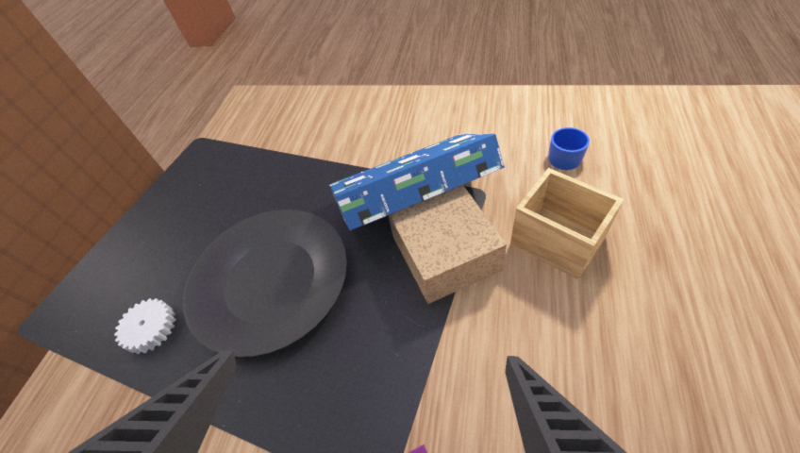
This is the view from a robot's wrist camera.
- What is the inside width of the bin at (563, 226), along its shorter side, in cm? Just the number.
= 5.2
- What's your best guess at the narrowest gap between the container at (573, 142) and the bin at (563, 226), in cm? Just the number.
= 5.9
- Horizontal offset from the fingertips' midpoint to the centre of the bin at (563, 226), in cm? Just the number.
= 24.1
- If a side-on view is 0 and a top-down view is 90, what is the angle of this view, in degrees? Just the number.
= 52
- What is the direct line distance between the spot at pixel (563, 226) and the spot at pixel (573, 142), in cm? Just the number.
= 16.9
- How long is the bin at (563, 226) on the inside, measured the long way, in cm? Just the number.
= 6.3
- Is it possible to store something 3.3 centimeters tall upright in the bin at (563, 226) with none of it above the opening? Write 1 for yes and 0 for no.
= 1
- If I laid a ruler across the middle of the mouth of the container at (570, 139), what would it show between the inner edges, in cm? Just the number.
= 3.6
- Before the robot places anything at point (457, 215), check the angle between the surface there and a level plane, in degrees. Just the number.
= 0
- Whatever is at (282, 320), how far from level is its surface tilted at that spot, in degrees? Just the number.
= 23
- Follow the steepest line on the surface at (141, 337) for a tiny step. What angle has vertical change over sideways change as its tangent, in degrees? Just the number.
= 1
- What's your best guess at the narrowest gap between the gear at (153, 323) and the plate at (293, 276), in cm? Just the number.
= 1.6
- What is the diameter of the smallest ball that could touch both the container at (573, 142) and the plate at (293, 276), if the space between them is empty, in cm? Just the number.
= 25.7
